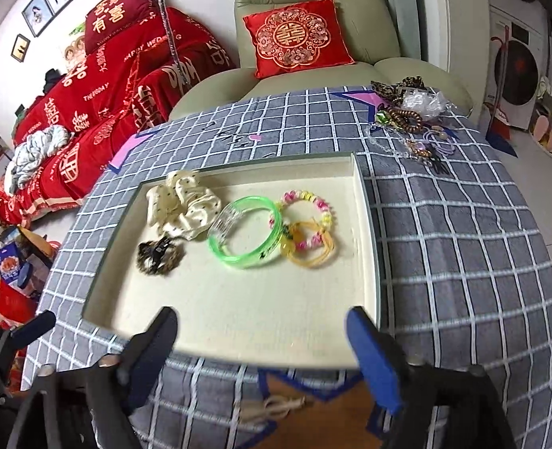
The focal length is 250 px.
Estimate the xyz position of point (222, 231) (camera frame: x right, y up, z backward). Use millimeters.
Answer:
(-56, -7, -254)

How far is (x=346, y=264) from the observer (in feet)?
0.696

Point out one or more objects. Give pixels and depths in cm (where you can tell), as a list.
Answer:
- cream dotted scrunchie (182, 206): 27.6 cm
- yellow cord bracelet (312, 252)
- beige clip (280, 406): 14.7 cm
- shallow grey tray (370, 228): 19.7 cm
- beaded bracelet (308, 202)
- green bangle (246, 232)

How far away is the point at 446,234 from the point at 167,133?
0.548 meters

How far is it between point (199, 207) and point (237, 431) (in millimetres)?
231

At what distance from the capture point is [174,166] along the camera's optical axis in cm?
38.7

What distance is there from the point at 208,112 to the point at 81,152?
3.690 feet

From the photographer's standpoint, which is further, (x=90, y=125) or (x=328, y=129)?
(x=90, y=125)

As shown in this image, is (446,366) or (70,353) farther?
(70,353)

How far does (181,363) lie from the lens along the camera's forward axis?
0.183 m

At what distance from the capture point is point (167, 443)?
0.136m

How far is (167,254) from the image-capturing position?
10.00 inches

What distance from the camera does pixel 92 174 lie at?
1112mm

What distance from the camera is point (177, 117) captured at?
73.0 cm

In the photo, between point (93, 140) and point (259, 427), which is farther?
point (93, 140)

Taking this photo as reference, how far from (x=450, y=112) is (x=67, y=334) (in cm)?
72.2

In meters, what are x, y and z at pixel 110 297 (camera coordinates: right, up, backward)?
(-0.200, -0.085, -0.240)

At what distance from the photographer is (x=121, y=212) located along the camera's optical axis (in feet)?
1.135
